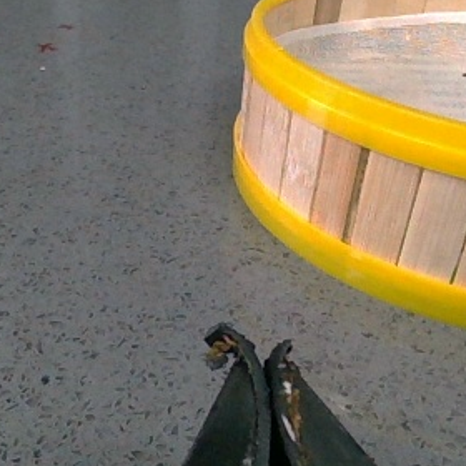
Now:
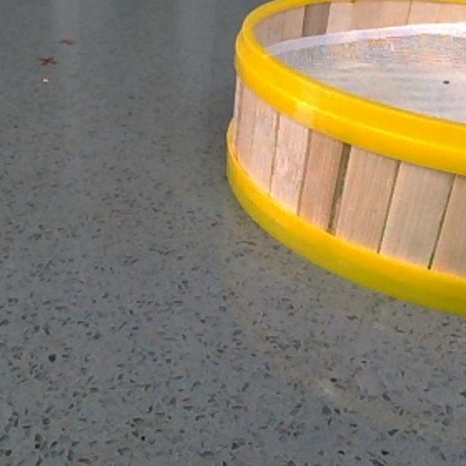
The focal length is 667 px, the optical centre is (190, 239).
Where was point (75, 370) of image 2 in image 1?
[70, 394]
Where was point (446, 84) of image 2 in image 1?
[465, 76]
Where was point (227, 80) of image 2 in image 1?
[233, 69]
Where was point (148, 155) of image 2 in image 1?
[150, 151]
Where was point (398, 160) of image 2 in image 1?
[421, 167]
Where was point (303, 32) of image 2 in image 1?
[315, 20]
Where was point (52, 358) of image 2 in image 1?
[45, 380]
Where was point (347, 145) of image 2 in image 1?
[365, 149]
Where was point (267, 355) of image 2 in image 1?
hidden
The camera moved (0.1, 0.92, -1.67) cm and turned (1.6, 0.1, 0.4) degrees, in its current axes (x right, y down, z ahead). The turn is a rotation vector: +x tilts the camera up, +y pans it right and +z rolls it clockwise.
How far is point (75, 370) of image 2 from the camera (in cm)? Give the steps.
Same point in image 1: (70, 394)
Lens distortion: small
Without the rotation = (70, 394) rotated by (-1.6, -0.1, -0.4) degrees = (69, 415)
Shift in y = 415 - 370 = 45 px
Pixels from centre = 415 - 239 = 176 px
Depth = (focal length * move down - pixels from centre * move ahead) / shift = (667 * 0.92 - 176 * (-1.67)) / 45 = (613.64 - (-293.92)) / 45 = 907.56 / 45 = 20.2 cm
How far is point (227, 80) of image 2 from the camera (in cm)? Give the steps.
Same point in image 1: (233, 69)
Lens distortion: small
Without the rotation = (233, 69) rotated by (-1.6, -0.1, -0.4) degrees = (230, 88)
Shift in y = 88 - 80 = 8 px, too small to triangulate
Estimated depth ≈ 44.0 cm
